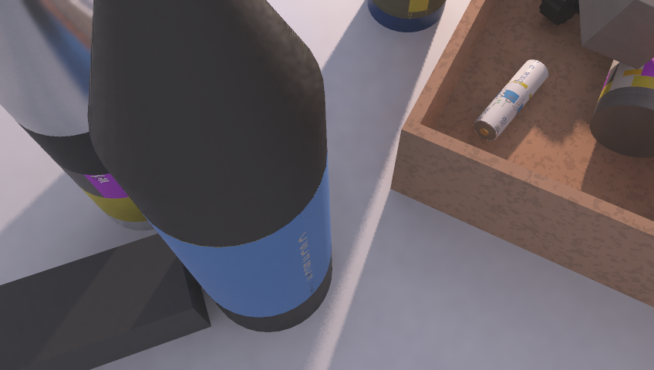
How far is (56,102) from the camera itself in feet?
0.773

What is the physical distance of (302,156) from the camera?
17.2cm

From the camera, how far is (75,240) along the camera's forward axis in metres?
0.360

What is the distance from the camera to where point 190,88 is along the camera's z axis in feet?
0.458

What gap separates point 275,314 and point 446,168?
0.123 metres

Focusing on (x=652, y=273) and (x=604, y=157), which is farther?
(x=604, y=157)

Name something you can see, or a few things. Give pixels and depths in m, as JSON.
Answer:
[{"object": "battery", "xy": [510, 100], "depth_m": 0.374}]

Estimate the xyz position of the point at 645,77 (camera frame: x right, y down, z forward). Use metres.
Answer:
(0.194, -0.065, 0.342)

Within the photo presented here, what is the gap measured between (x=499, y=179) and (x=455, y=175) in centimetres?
2.7

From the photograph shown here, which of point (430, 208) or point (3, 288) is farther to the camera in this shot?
point (430, 208)

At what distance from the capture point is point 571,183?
1.203 feet

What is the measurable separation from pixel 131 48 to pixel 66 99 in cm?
12.1

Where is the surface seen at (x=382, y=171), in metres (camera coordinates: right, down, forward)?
(0.037, -0.009, 0.377)

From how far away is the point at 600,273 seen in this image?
13.01 inches

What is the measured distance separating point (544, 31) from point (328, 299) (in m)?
0.258

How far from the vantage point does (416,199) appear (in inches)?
14.38

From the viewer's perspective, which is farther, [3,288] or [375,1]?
[375,1]

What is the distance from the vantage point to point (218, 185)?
16.1 centimetres
